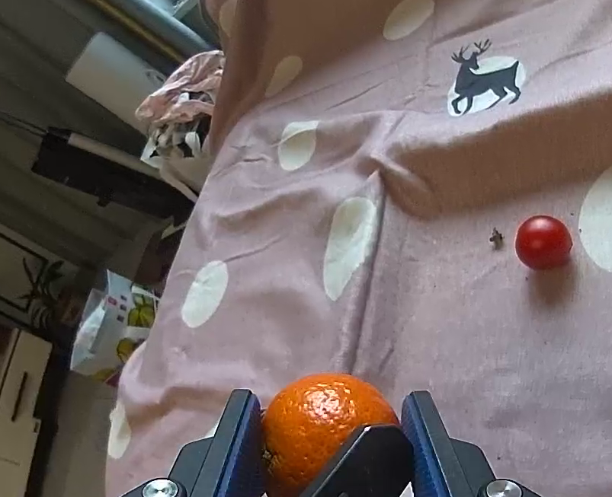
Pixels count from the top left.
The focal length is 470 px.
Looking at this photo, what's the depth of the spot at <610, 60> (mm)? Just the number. 242
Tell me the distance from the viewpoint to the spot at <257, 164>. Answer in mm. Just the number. 509
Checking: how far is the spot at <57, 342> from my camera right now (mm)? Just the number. 1938
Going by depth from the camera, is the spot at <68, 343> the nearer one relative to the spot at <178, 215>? no
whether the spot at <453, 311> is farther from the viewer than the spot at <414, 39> no
